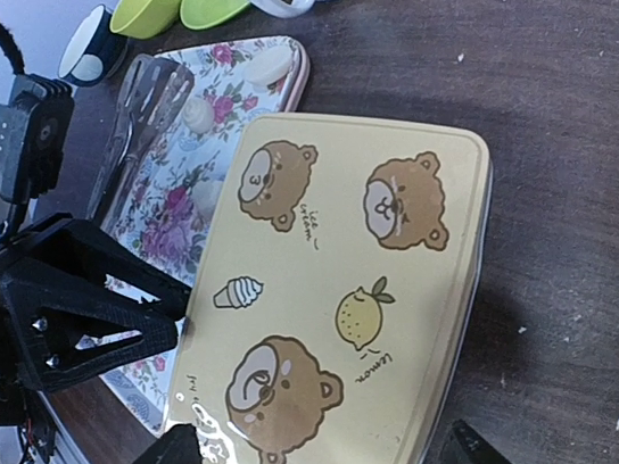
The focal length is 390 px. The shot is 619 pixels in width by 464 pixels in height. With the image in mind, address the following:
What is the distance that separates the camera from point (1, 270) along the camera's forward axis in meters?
0.129

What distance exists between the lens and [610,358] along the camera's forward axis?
127mm

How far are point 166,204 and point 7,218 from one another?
15.0 cm

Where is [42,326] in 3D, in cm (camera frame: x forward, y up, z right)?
(14.0, -4.2, -11.9)

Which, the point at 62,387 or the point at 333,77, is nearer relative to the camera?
the point at 62,387

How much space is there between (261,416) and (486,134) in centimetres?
17.2

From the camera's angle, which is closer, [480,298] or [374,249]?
[374,249]

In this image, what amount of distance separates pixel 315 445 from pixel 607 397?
130mm

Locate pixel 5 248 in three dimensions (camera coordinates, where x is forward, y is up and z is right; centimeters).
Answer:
(14.6, -0.7, -14.7)

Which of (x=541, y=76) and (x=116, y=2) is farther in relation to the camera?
(x=116, y=2)

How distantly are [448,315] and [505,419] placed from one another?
75 mm

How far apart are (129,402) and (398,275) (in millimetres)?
238

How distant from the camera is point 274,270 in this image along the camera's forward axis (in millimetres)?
161

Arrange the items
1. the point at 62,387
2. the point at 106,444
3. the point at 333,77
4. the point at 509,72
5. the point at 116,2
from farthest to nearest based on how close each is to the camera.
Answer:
the point at 116,2, the point at 106,444, the point at 333,77, the point at 509,72, the point at 62,387

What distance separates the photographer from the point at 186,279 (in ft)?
0.860

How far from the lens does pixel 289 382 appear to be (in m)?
0.144

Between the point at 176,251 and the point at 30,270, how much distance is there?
0.139 metres

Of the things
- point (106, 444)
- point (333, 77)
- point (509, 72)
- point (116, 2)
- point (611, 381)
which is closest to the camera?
point (611, 381)

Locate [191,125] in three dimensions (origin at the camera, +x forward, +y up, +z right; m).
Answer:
(0.283, 0.083, -0.091)

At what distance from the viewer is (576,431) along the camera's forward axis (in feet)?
0.418

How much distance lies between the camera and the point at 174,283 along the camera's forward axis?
0.586ft

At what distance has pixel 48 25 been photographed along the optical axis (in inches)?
19.45

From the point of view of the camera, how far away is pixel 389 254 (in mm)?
139
